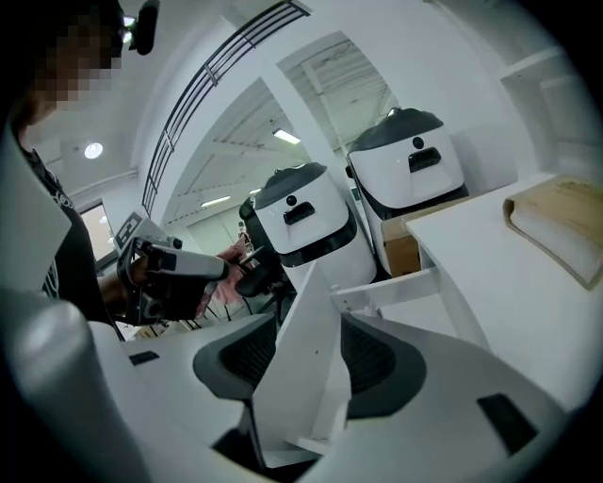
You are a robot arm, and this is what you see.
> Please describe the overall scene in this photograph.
The photograph is a wide, fisheye view of a bright indoor space with white walls, ceiling lights and a dark railing overhead. Two white machines with dark tops stand in the background, while a person on the left is near a handheld device. White panels and a white surface bearing a brown, paper-like item occupy the nearer part of the view.
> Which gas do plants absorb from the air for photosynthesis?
Plants absorb carbon dioxide for photosynthesis.
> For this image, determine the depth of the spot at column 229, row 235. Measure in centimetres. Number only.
563
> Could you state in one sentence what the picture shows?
The picture shows a fisheye view of a white indoor space with two rounded white machines, a partly visible person on the left and white furniture-like panels in the foreground.
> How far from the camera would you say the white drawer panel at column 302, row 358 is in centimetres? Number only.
22
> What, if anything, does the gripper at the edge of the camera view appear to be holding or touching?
Apparently a white panel.
